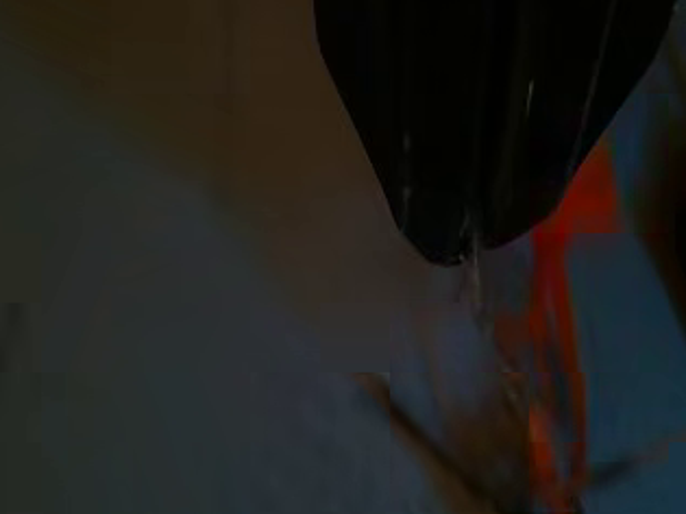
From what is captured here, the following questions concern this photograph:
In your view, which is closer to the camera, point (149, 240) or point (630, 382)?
point (149, 240)

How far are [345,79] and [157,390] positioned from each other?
0.054 m

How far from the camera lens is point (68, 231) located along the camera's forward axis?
11.5 centimetres

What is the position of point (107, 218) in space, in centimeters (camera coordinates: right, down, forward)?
(-3.1, -0.5, 11.8)

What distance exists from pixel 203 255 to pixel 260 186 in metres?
0.014

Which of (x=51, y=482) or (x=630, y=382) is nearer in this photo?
(x=51, y=482)

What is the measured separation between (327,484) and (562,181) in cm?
5.9

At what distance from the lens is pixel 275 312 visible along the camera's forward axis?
0.416 feet

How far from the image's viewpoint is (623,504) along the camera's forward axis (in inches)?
5.93

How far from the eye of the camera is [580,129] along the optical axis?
8.3 centimetres

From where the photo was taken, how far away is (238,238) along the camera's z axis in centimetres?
12.7

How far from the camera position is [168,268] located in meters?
0.120

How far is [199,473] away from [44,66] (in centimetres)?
5.8

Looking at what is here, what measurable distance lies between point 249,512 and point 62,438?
27 mm

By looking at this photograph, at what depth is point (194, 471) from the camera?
0.115 meters

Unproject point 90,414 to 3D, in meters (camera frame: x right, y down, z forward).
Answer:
(-0.032, 0.020, 0.110)

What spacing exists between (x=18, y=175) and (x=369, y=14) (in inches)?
2.34

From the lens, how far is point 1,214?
0.111 meters

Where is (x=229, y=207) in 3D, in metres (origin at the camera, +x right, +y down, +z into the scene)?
(-0.016, -0.007, 0.127)

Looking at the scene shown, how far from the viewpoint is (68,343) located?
0.111m
